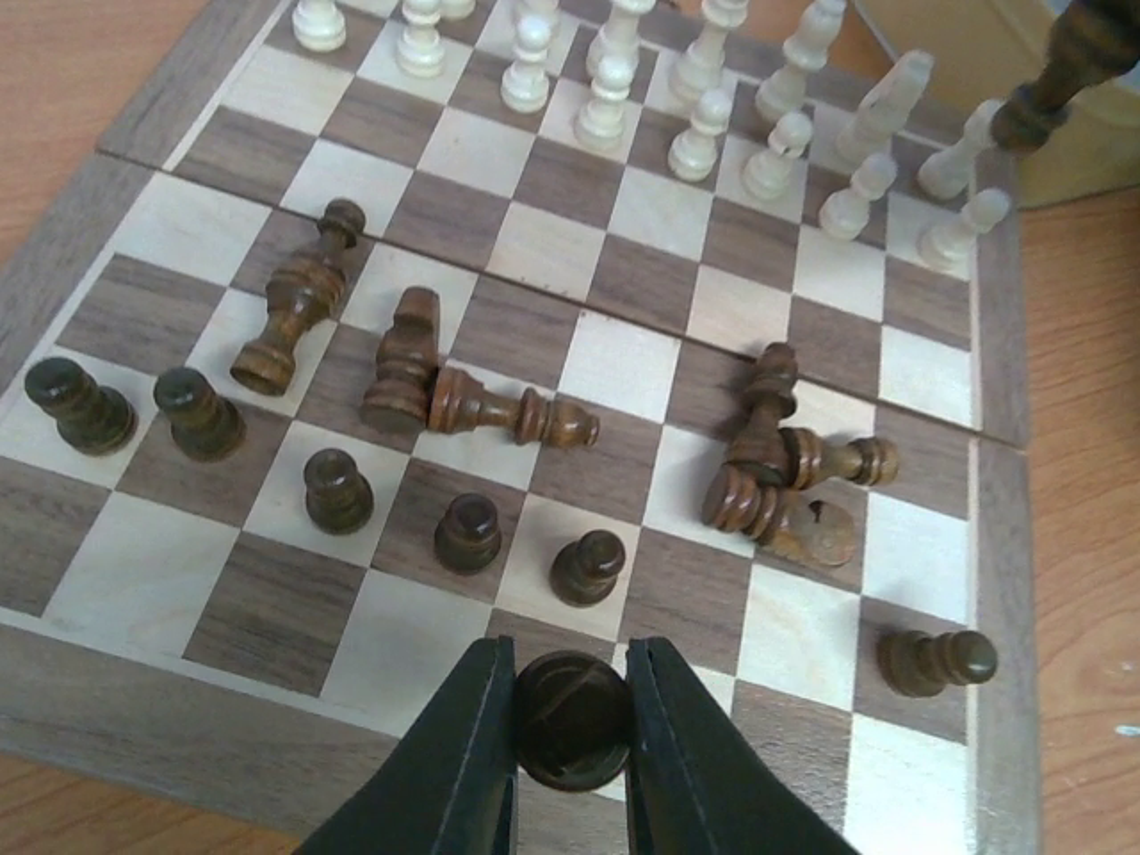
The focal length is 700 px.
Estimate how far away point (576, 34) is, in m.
0.249
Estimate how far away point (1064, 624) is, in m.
0.217
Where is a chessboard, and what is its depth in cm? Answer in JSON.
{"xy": [207, 651], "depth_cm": 15.0}
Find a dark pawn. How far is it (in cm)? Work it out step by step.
Position in the image: (97, 419)
Opposite edges: (39, 364), (120, 446)
Apparent span = sqrt((120 - 39)^2 + (446 - 364)^2) = 115 px
True span: about 2.6 cm
Depth = focal length * true span / apparent span = 700 * 2.6 / 115 = 15.8 cm
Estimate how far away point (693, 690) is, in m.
0.074
